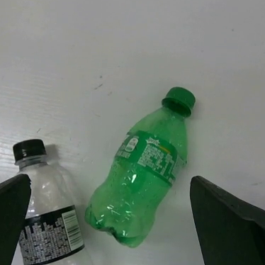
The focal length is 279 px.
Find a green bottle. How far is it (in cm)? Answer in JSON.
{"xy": [145, 170], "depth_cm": 23.7}
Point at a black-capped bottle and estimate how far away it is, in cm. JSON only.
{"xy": [51, 241], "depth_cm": 23.3}
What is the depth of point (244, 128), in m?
0.30
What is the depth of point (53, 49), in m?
0.31
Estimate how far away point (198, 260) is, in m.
0.28
